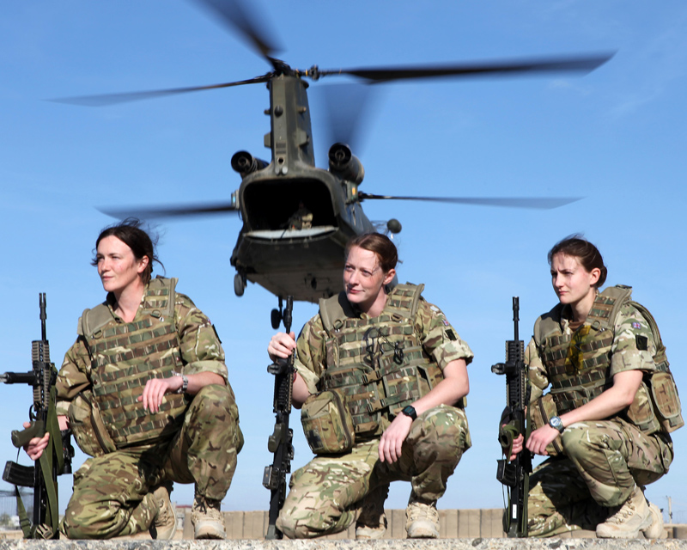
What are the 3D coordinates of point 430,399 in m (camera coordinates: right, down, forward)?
(0.46, 0.65, 4.64)

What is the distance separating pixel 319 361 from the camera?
5.19 meters

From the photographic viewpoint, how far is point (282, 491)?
4645mm

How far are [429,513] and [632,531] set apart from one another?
112cm

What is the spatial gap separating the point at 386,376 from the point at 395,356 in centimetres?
13

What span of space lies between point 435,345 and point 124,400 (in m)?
1.83

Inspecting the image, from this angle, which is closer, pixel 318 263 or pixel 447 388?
pixel 447 388

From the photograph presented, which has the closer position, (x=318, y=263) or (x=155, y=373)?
(x=155, y=373)

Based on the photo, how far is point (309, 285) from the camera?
476 inches

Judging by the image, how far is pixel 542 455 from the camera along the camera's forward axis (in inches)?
183

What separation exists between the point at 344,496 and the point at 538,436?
3.47 ft

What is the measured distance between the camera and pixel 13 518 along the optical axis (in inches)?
230

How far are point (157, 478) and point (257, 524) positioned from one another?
11697mm

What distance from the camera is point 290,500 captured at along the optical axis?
4.60m

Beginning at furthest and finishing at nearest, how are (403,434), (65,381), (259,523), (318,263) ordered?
1. (259,523)
2. (318,263)
3. (65,381)
4. (403,434)

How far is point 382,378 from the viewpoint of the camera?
197 inches

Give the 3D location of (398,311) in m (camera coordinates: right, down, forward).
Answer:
(0.32, 0.21, 5.08)

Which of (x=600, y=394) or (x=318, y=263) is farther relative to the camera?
(x=318, y=263)

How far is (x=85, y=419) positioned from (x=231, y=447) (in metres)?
0.96

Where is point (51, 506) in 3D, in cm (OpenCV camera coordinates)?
(-159, 126, 480)

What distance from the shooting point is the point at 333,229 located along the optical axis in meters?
11.4

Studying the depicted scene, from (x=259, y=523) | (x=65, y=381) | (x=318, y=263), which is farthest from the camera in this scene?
(x=259, y=523)

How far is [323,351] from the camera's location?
519cm
